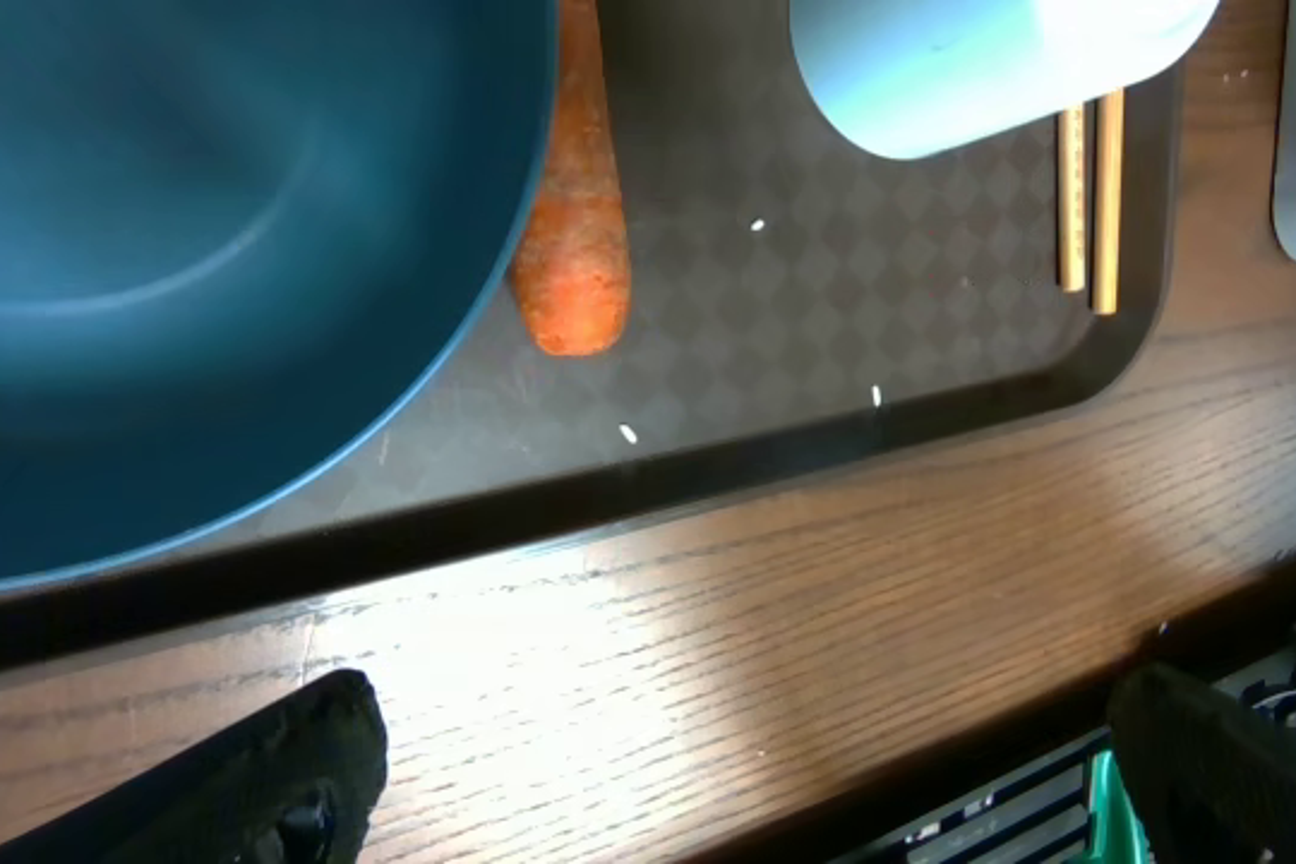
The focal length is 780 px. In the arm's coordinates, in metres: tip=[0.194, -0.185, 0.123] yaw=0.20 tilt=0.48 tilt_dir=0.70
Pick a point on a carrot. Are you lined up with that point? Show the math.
Carrot: at (574, 250)
Going straight down, the gripper lands at: (536, 455)
Offset right in the image ≈ 0.006 m
Offset up in the image ≈ 0.054 m
Image right, in the arm's axes = (cos(yaw), sin(yaw)) = (cos(0.20), sin(0.20)) = (0.980, 0.199)
Image up, in the arm's axes = (-sin(yaw), cos(yaw)) = (-0.199, 0.980)
Move = offset right × image right + offset up × image up = 0.006 × (0.980, 0.199) + 0.054 × (-0.199, 0.980) = (-0.005, 0.054) m
Goal = tip + move = (0.194, -0.185) + (-0.005, 0.054) = (0.189, -0.131) m
Distance to move = √((-0.005)² + 0.054²) = 0.054 m
Lined up (within 0.02 m)? 0.054 ≥ 0.02, so no
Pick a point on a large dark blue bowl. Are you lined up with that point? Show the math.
Large dark blue bowl: at (253, 159)
Going straight down, the gripper lands at: (536, 455)
Offset right in the image ≈ -0.059 m
Offset up in the image ≈ 0.073 m
Image right, in the arm's axes = (cos(yaw), sin(yaw)) = (cos(0.20), sin(0.20)) = (0.980, 0.199)
Image up, in the arm's axes = (-sin(yaw), cos(yaw)) = (-0.199, 0.980)
Move = offset right × image right + offset up × image up = -0.059 × (0.980, 0.199) + 0.073 × (-0.199, 0.980) = (-0.072, 0.060) m
Goal = tip + move = (0.194, -0.185) + (-0.072, 0.060) = (0.122, -0.125) m
Distance to move = √((-0.072)² + 0.060²) = 0.094 m
Lined up (within 0.02 m)? 0.094 ≥ 0.02, so no
